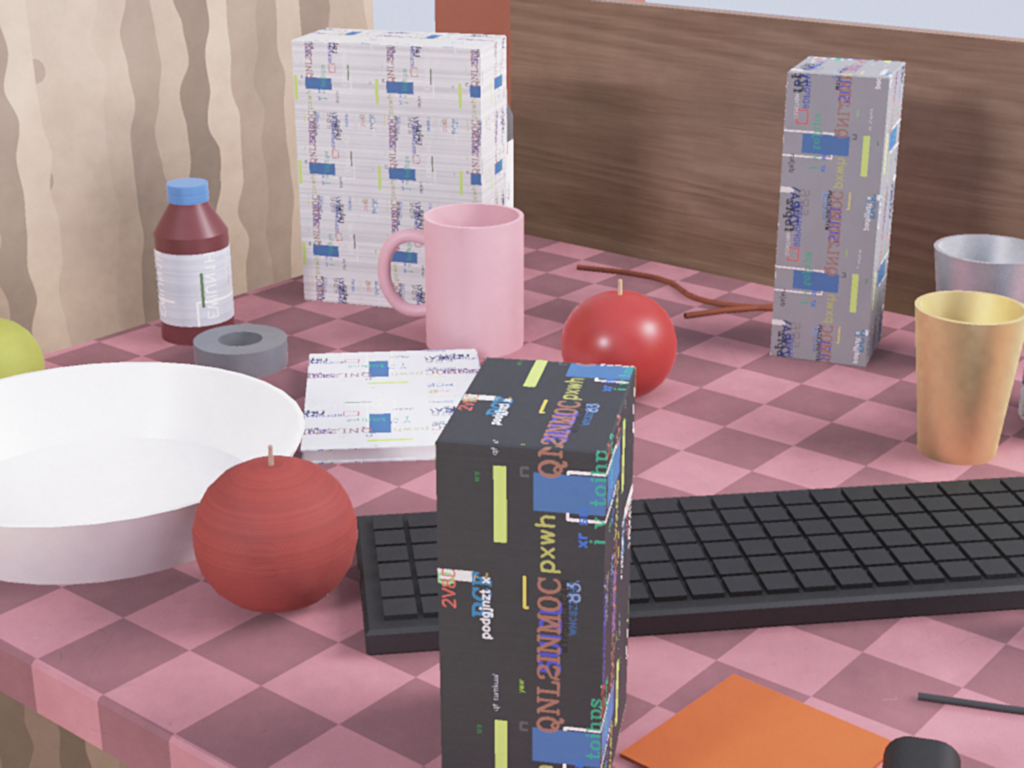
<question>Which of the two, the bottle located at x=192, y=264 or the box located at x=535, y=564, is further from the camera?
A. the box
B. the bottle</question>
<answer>B. the bottle</answer>
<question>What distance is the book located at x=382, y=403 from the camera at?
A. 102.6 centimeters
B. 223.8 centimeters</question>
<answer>A. 102.6 centimeters</answer>
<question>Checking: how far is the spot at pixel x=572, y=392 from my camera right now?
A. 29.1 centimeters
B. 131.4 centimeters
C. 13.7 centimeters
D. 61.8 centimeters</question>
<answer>D. 61.8 centimeters</answer>
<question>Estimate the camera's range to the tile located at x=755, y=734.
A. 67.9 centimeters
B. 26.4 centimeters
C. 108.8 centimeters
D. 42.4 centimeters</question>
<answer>A. 67.9 centimeters</answer>
